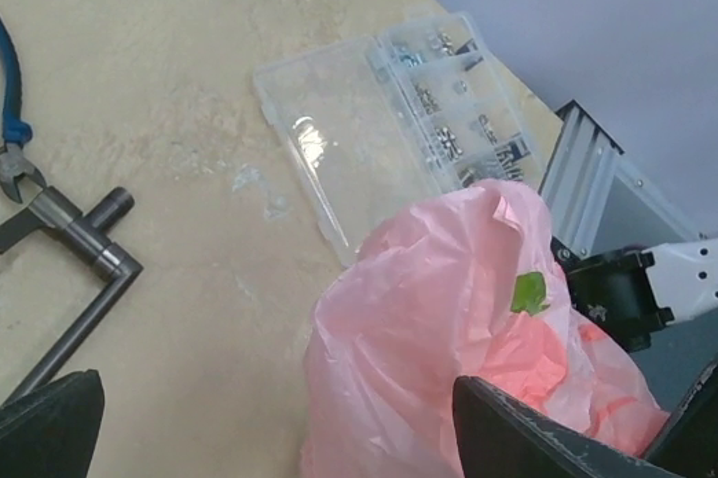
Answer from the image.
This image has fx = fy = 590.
Is the gripper located left or right of the bag at <449, 308> in the camera view? Answer: left
The green leaf at <530, 294> left of gripper? Write 1 for yes and 0 for no. Answer: 0
